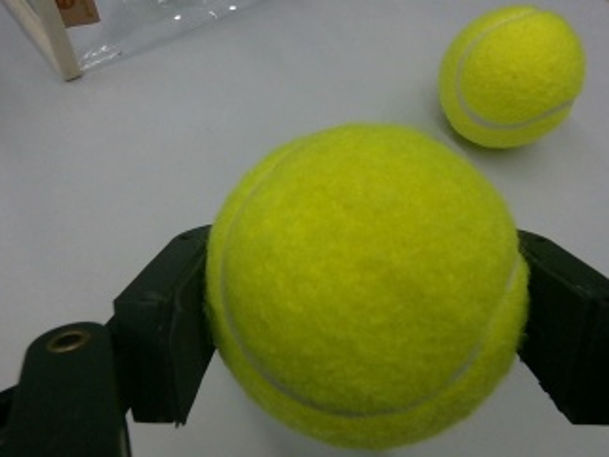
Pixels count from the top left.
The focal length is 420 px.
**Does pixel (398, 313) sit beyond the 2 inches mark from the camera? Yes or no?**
Yes.

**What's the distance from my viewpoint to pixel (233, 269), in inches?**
I'd say 2.9 inches.

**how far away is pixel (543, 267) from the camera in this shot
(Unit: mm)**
Its depth is about 78 millimetres.

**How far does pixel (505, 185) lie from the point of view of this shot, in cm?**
The depth is 20.9 centimetres.

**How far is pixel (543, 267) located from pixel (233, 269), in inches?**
2.3 inches

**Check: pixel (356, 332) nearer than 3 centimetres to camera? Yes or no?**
No.

